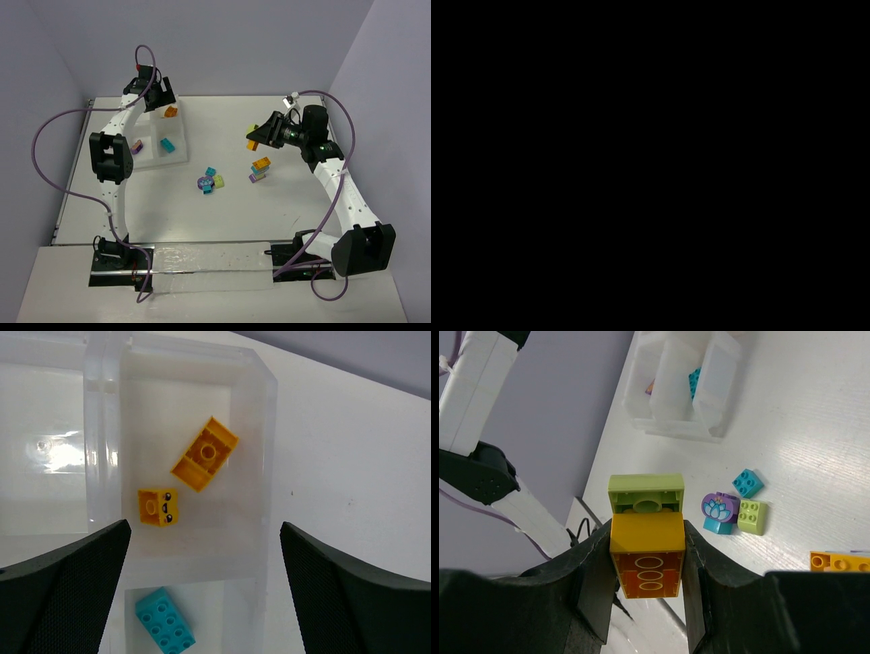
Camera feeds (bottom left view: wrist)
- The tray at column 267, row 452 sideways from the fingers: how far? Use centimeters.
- right 4.4 centimeters
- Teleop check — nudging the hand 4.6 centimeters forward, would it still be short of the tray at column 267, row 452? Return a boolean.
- true
